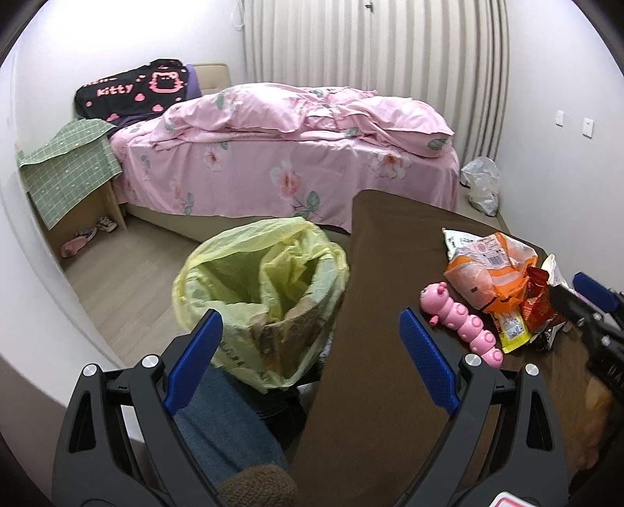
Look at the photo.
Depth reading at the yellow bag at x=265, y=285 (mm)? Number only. 338
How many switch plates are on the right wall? Two switch plates
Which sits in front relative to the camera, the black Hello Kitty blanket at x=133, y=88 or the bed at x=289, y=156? bed
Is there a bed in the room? Yes, there is.
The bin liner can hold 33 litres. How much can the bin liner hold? 33 litres
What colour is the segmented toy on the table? The segmented toy is pink.
